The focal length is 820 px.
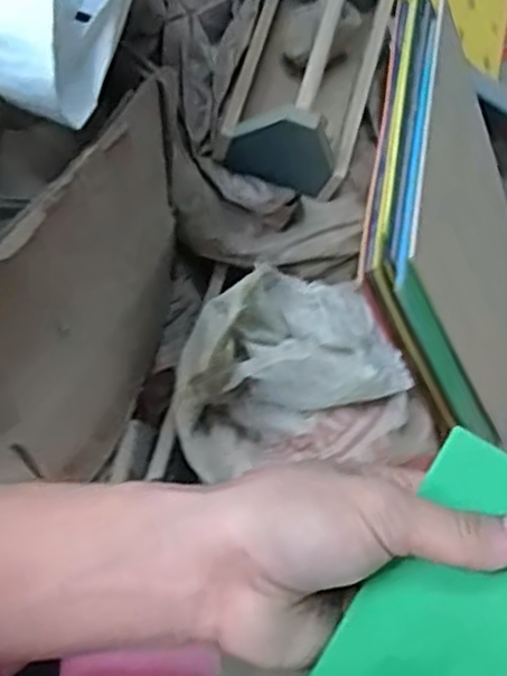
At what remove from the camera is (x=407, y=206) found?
91.5 centimetres

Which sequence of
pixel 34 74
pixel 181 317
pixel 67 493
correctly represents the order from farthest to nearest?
pixel 181 317 → pixel 34 74 → pixel 67 493

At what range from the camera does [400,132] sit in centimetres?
96.9

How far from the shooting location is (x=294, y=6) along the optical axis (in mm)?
1026

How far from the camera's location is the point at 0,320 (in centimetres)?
74.1

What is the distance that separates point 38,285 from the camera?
763 millimetres

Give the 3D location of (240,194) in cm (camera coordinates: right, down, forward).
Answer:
(-1.6, -17.3, 97.2)

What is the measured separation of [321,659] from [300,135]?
692 millimetres

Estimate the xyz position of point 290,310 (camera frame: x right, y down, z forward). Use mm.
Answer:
(46, -35, 1018)

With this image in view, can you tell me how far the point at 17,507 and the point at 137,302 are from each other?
0.653 m

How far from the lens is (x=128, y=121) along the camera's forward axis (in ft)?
2.588

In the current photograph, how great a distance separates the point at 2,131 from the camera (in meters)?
0.746

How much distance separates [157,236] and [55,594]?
68.9 cm

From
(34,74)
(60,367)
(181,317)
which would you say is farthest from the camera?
(181,317)

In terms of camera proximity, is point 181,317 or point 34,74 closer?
point 34,74

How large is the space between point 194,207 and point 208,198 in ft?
0.069

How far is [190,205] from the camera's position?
999 mm

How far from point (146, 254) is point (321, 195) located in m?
0.234

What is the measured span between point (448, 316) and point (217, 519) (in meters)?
0.898

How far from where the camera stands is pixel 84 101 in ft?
2.345

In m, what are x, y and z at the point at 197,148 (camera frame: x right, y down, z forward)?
(-0.070, -0.238, 1.015)

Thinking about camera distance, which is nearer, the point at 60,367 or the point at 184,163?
the point at 60,367

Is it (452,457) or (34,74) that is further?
(34,74)
